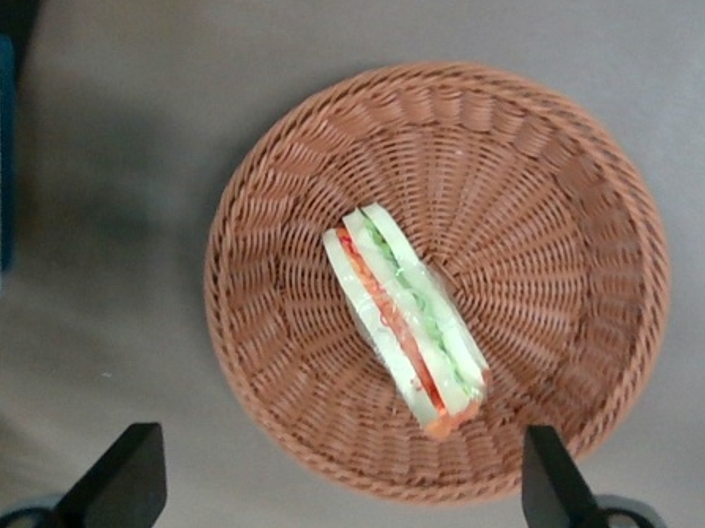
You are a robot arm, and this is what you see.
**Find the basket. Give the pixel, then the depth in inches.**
(579, 182), 15.1in

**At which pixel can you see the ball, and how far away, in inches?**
no ball visible

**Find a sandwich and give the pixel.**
(406, 317)

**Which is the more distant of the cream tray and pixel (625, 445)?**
not in frame

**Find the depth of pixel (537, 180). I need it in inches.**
15.8

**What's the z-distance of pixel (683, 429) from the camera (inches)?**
17.6

